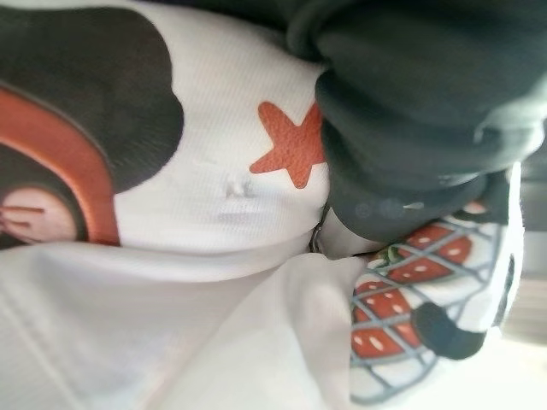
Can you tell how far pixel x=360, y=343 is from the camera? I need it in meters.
Estimated at 0.080 meters.

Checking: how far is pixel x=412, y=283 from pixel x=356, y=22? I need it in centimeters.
Best guess: 6.9 centimeters.

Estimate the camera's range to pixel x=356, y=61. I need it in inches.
About 2.6 inches from the camera.

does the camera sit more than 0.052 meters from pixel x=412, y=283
Yes.

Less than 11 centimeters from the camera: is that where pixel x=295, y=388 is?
Yes.

